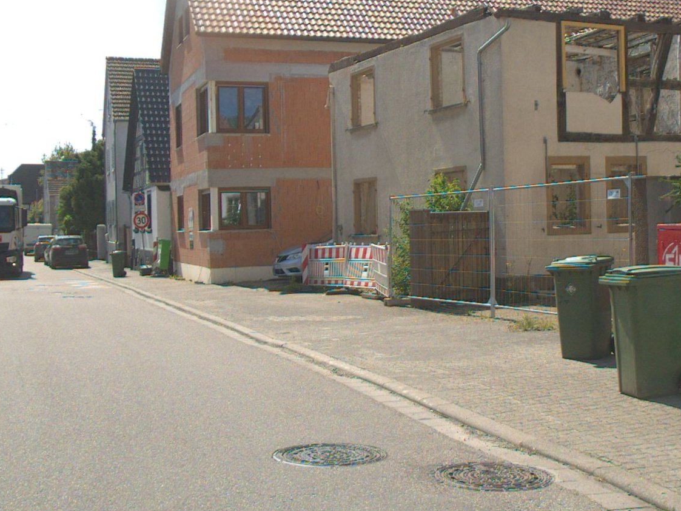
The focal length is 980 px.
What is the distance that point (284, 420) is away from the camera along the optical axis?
7.98 m

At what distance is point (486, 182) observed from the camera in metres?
18.9

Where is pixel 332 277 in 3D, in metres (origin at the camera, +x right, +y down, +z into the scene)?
(-0.20, 0.49, 23.68)

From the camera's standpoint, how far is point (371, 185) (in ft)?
84.6

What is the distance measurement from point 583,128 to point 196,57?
15150 millimetres

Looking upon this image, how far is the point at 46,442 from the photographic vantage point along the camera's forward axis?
7034 mm

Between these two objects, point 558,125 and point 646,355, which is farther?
point 558,125

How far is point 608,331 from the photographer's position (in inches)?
420

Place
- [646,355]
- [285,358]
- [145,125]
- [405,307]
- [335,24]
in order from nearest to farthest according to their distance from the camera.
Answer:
[646,355], [285,358], [405,307], [335,24], [145,125]

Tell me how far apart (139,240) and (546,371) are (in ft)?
111

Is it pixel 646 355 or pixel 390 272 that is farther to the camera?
pixel 390 272

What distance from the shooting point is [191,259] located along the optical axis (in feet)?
106

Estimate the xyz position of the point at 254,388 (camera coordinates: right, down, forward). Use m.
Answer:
(-0.84, 1.23, 9.71)

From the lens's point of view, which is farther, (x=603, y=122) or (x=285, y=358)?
(x=603, y=122)

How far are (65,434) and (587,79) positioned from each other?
18555 mm

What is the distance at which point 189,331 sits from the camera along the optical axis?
1600cm

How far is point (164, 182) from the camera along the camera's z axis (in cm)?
3682

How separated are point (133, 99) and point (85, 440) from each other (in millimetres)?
35078

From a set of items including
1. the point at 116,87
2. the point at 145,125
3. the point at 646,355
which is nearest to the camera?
the point at 646,355

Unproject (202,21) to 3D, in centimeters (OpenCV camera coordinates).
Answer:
(-407, -658, 2894)

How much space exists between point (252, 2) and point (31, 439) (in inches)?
974

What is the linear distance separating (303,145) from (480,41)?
1142cm

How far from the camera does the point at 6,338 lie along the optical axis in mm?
14837
